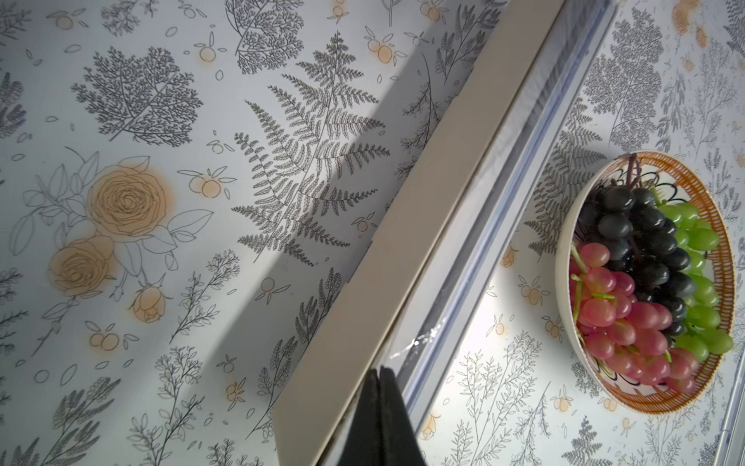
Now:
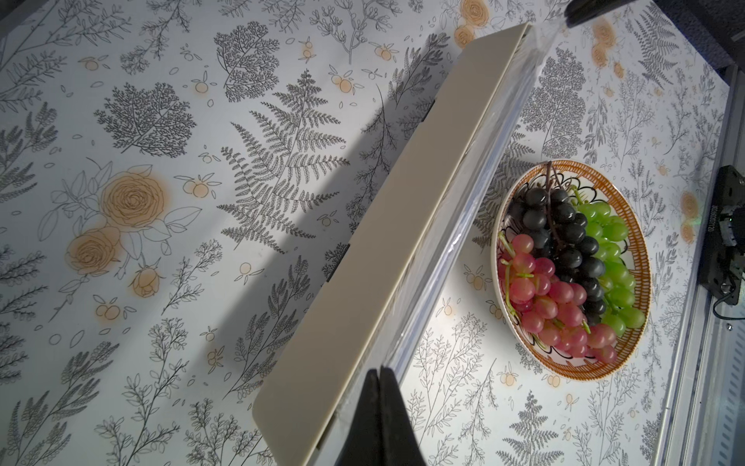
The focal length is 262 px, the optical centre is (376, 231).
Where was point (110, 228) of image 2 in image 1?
[101, 238]
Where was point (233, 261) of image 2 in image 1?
[253, 276]
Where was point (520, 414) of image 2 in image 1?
[574, 442]
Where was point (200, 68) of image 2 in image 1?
[205, 29]
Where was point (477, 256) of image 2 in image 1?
[533, 265]
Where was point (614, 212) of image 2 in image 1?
[696, 214]
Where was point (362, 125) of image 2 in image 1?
[405, 105]
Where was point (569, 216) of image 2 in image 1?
[656, 222]
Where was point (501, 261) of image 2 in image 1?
[571, 277]
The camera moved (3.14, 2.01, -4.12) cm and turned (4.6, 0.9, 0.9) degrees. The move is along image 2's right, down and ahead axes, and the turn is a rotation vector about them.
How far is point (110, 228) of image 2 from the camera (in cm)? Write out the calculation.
In image 1: (101, 238)
Lens distortion: small
Without the rotation = (101, 238) rotated by (-4.6, -0.9, -0.9) degrees = (91, 264)
Disparity in y = 264 - 228 = 36 px
Pixels from centre = 264 - 231 = 33 px
Depth = (focal length · move down - pixels from centre · move ahead) / disparity = (262 · 2.01 - 33 · (-4.12)) / 36 = (526.62 - (-135.96)) / 36 = 662.58 / 36 = 18.4 cm
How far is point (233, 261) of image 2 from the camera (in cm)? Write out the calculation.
In image 1: (253, 276)
Lens distortion: small
Without the rotation = (253, 276) rotated by (-4.6, -0.9, -0.9) degrees = (247, 300)
Disparity in y = 300 - 261 = 39 px
Pixels from centre = 300 - 231 = 69 px
Depth = (focal length · move down - pixels from centre · move ahead) / disparity = (262 · 2.01 - 69 · (-4.12)) / 39 = (526.62 - (-284.28)) / 39 = 810.9 / 39 = 20.8 cm
